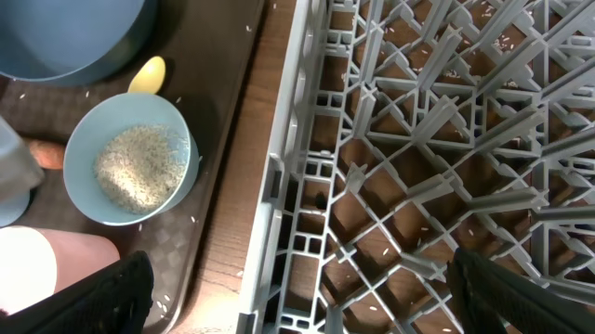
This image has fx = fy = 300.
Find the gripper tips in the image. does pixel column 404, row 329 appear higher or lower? Lower
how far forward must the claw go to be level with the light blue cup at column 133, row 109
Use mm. 209 millimeters
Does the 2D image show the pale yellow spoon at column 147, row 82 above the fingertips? Yes
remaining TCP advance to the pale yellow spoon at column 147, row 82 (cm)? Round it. 25 centimeters
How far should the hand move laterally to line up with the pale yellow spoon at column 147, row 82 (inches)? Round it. 6 inches left
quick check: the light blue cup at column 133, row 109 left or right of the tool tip Left
